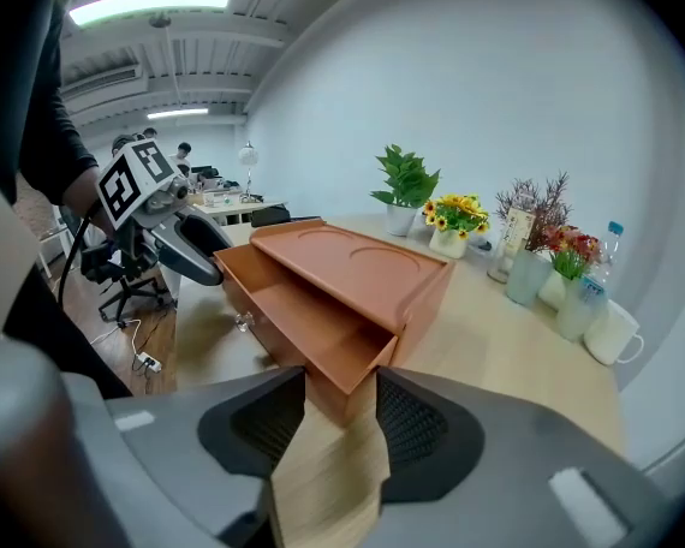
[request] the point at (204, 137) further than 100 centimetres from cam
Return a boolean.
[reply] True
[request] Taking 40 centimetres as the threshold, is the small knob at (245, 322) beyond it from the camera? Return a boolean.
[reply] False
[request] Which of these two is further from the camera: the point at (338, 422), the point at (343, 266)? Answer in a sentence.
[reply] Measured from the camera, the farther of the point at (338, 422) and the point at (343, 266) is the point at (343, 266).
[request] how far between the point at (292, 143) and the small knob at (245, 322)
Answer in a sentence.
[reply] A string stretched from the point at (292, 143) to the small knob at (245, 322) would measure 240.8 centimetres.
